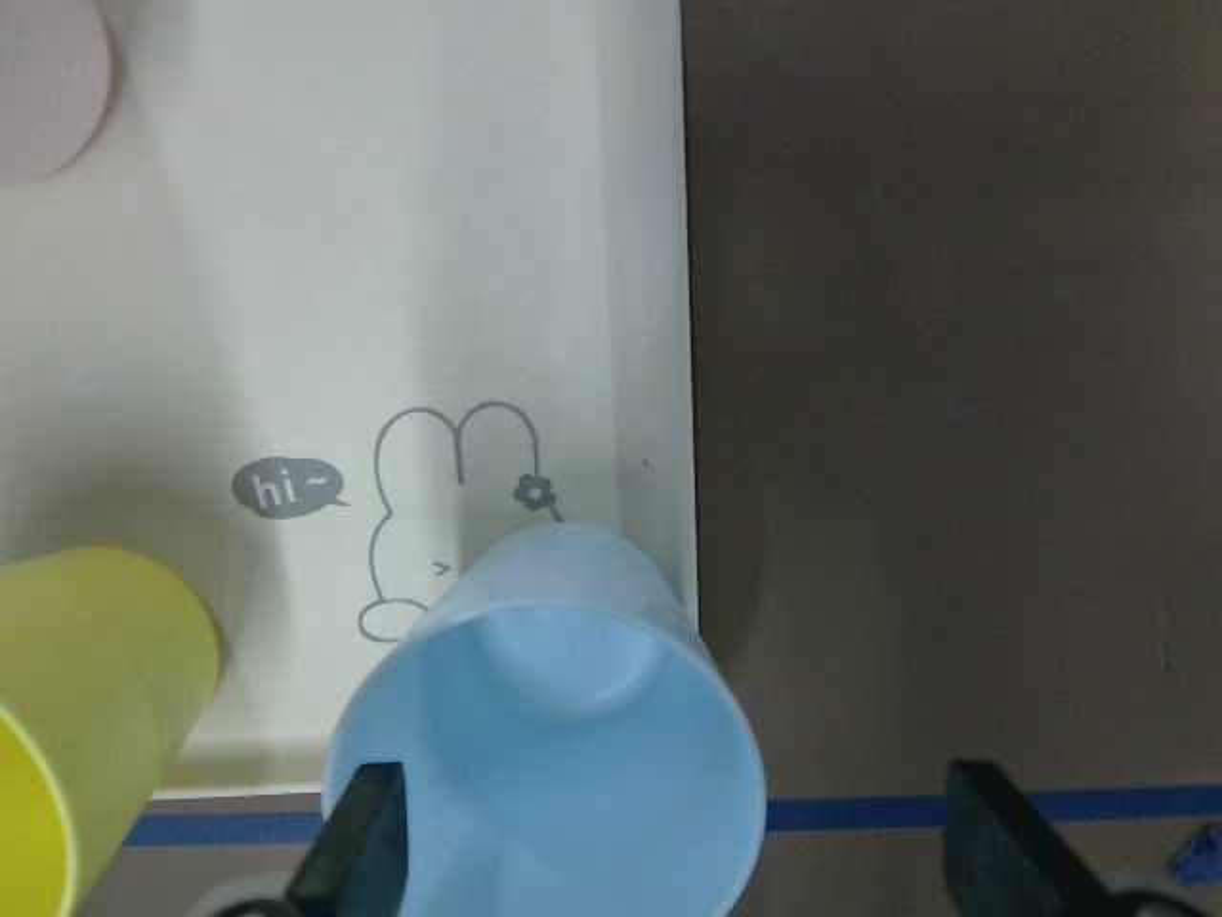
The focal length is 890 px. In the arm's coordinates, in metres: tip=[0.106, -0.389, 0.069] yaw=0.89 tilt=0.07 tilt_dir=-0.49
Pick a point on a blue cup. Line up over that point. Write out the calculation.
Blue cup: pixel (558, 715)
Where the gripper would land: (661, 630)
Gap right in the picture ≈ -0.027 m
Gap up in the picture ≈ -0.023 m
Picture right, in the arm's axes = (cos(yaw), sin(yaw)) = (cos(0.89), sin(0.89)) = (0.629, 0.777)
Picture up, in the arm's axes = (-sin(yaw), cos(yaw)) = (-0.777, 0.629)
Move = gap right × picture right + gap up × picture up = -0.027 × (0.629, 0.777) + (-0.023) × (-0.777, 0.629) = (0.001, -0.035) m
New position = tip + move = (0.106, -0.389) + (0.001, -0.035) = (0.107, -0.424) m
Distance to move = √(0.001² + (-0.035)²) = 0.035 m
Lined up already (within 0.02 m)? 0.035 ≥ 0.02, so no
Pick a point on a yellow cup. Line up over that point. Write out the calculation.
Yellow cup: pixel (107, 640)
Where the gripper would land: (661, 630)
Gap right in the picture ≈ -0.118 m
Gap up in the picture ≈ 0.018 m
Picture right, in the arm's axes = (cos(yaw), sin(yaw)) = (cos(0.89), sin(0.89)) = (0.629, 0.777)
Picture up, in the arm's axes = (-sin(yaw), cos(yaw)) = (-0.777, 0.629)
Move = gap right × picture right + gap up × picture up = -0.118 × (0.629, 0.777) + 0.018 × (-0.777, 0.629) = (-0.088, -0.080) m
New position = tip + move = (0.106, -0.389) + (-0.088, -0.080) = (0.018, -0.469) m
Distance to move = √((-0.088)² + (-0.080)²) = 0.119 m
Lined up already (within 0.02 m)? 0.119 ≥ 0.02, so no
